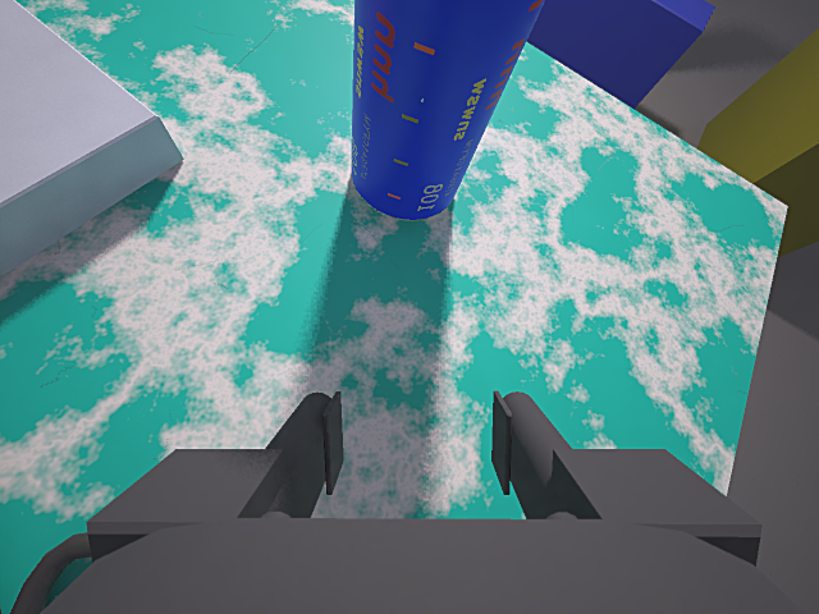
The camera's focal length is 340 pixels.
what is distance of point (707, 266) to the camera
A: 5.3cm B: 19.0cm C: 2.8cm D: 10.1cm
B
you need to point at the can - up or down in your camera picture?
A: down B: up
B
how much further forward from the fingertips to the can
1.0cm.
